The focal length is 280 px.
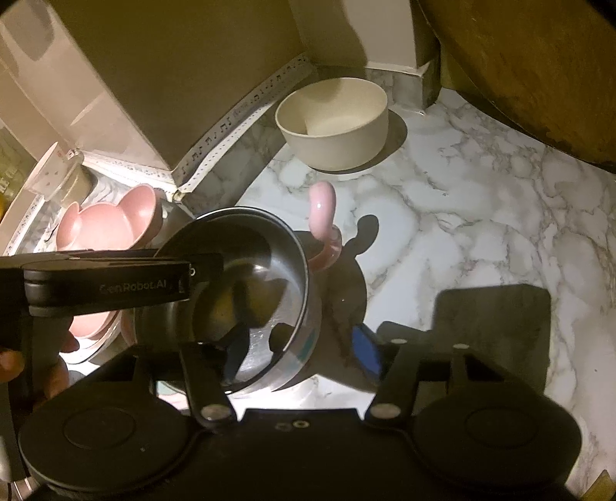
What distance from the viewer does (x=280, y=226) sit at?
0.171 m

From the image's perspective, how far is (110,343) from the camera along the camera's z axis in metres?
0.234

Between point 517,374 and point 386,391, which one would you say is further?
point 517,374

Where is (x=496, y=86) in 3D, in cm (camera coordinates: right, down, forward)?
(21.0, -19.1, 21.4)

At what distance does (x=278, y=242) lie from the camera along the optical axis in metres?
0.183

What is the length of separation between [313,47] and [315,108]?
0.100 metres

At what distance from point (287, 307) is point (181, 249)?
8.1 cm

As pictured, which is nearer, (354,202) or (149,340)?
(149,340)

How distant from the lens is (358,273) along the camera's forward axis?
0.227 m

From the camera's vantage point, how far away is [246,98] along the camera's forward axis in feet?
0.889

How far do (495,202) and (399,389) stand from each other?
0.235m

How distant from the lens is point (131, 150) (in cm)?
24.2

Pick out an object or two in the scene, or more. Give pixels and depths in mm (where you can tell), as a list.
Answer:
- pink bear-shaped plate [104,227]: 285 mm
- round wooden board [539,69]
- steel bowl [246,305]: 196 mm
- small cup [66,181]: 395 mm
- cream bowl [335,123]: 315 mm
- pink curved handle [325,216]: 174 mm

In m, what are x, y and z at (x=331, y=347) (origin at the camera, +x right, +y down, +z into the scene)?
(0.021, 0.062, 0.204)

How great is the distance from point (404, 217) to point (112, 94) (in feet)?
0.872

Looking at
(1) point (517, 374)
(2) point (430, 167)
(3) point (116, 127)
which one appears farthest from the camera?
(2) point (430, 167)

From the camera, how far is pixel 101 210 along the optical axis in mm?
277

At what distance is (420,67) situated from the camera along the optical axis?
0.256 m
